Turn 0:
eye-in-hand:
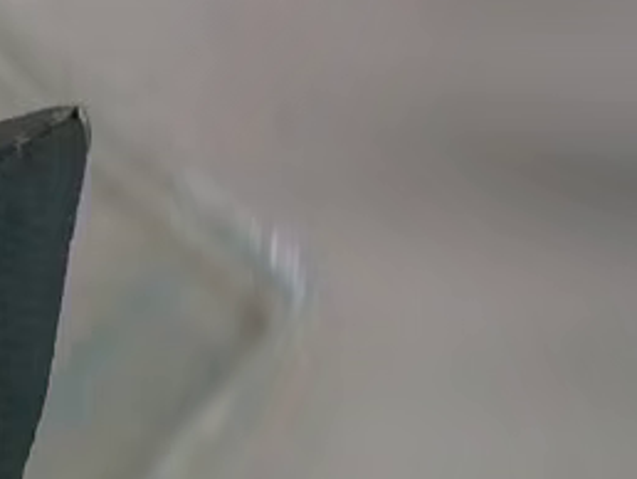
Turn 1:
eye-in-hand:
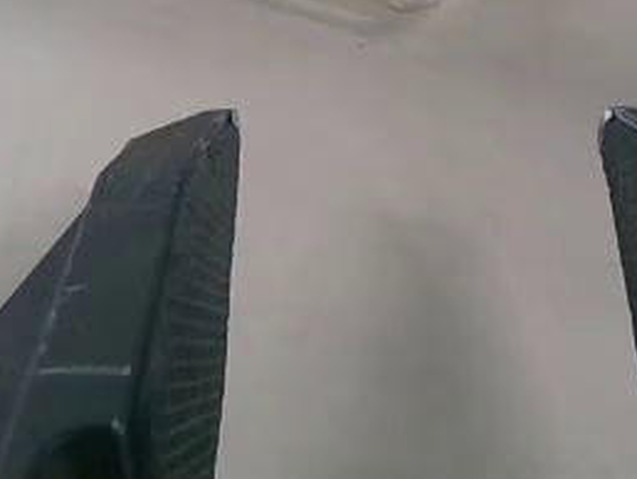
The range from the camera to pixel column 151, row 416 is 6.4 cm.
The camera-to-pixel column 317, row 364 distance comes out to 11.9 cm.
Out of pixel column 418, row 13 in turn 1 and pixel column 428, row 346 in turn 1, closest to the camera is pixel column 428, row 346 in turn 1.
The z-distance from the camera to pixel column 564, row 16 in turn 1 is 16.2 cm.
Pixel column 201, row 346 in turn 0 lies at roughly 16.5 cm from the camera.
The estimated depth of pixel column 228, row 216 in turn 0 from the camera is 17.5 cm.
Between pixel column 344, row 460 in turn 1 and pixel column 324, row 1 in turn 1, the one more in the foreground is pixel column 344, row 460 in turn 1.
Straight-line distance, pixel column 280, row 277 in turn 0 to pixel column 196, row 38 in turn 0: 5.2 cm.
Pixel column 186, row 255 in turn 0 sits 17.1 cm from the camera.
